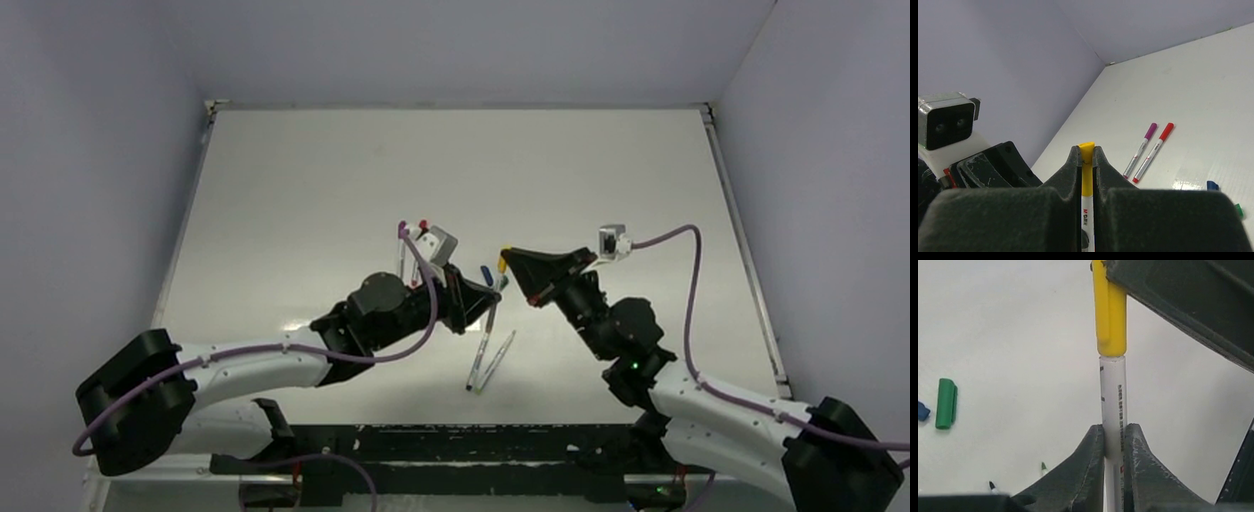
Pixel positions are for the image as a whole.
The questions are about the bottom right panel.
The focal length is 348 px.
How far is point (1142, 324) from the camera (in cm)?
46.2
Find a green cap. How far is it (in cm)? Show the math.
Position in the image: (945, 402)
Edge pixels: (944, 430), (949, 378)
Size in the image = √((949 - 944)² + (430 - 378)²) = 52 px
Actual size ≈ 4.3 cm
Distance = focal length · actual size / size in the image = 348 · 4.3 / 52 = 28.8 cm
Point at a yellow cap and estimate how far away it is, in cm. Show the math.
Position in the image: (1110, 300)
Edge pixels: (1093, 294), (1125, 295)
Size in the image = √((1125 - 1093)² + (295 - 294)²) = 32 px
Actual size ≈ 1.1 cm
Distance = focal length · actual size / size in the image = 348 · 1.1 / 32 = 12.0 cm
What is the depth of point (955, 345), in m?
0.314
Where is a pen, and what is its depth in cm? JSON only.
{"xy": [1113, 397], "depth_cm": 12.9}
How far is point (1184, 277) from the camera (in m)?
0.119
